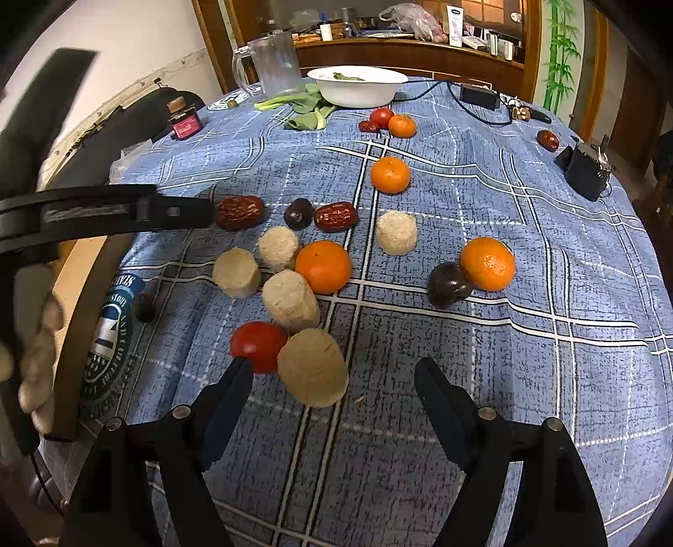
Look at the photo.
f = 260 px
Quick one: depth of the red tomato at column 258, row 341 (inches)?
4.9 in
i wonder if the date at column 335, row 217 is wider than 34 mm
no
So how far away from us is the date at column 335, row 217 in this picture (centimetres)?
17.8 cm
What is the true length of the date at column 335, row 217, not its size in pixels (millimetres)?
31 mm
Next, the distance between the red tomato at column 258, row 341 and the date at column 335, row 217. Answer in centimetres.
10.2 cm
